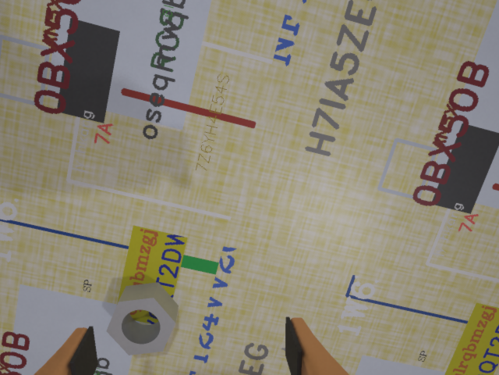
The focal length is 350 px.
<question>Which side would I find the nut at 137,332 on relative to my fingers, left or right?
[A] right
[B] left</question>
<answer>B</answer>
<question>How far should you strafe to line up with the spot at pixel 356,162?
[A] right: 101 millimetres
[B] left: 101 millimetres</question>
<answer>A</answer>
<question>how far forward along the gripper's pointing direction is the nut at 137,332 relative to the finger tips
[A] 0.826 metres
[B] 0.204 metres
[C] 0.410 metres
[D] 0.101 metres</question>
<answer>D</answer>
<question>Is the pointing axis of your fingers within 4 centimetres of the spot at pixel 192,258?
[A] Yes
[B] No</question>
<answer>A</answer>
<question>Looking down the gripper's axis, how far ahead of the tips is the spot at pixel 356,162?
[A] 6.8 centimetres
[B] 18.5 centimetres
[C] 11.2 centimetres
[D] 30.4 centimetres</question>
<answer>C</answer>
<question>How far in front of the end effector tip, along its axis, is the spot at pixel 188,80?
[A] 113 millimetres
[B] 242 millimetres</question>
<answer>A</answer>
